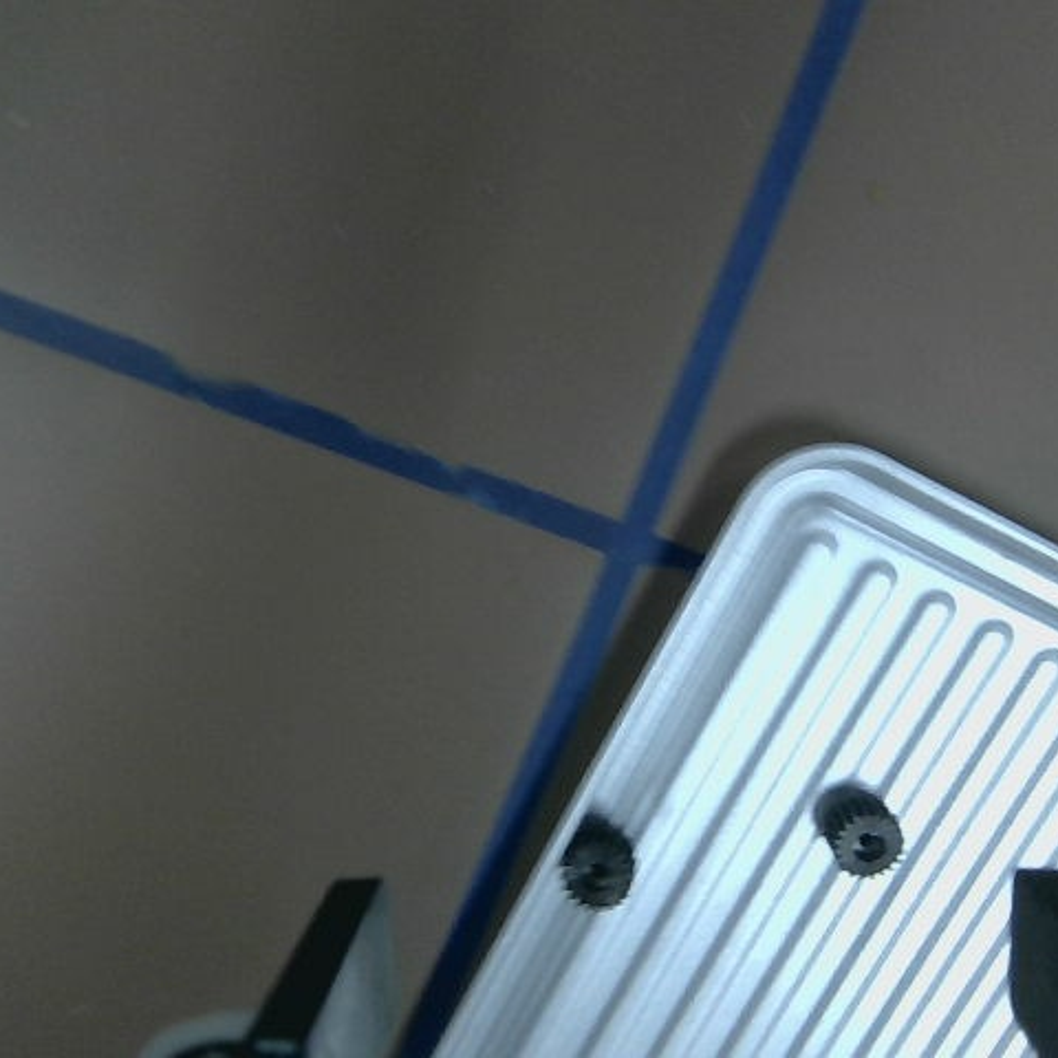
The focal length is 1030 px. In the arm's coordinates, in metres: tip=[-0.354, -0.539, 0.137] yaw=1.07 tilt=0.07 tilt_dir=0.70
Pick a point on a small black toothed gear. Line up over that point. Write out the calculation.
Small black toothed gear: pixel (860, 827)
Going straight down, the gripper lands at: (626, 663)
Offset right in the image ≈ 0.066 m
Offset up in the image ≈ -0.048 m
Image right, in the arm's axes = (cos(yaw), sin(yaw)) = (cos(1.07), sin(1.07)) = (0.480, 0.877)
Image up, in the arm's axes = (-sin(yaw), cos(yaw)) = (-0.877, 0.480)
Move = offset right * image right + offset up * image up = 0.066 * (0.480, 0.877) + (-0.048) * (-0.877, 0.480) = (0.074, 0.035) m
Target = tip + move = (-0.354, -0.539) + (0.074, 0.035) = (-0.280, -0.504) m
Length of the move = sqrt(0.074^2 + 0.035^2) = 0.082 m
Lined up before moving (within 0.02 m)? 0.082 >= 0.02, so no
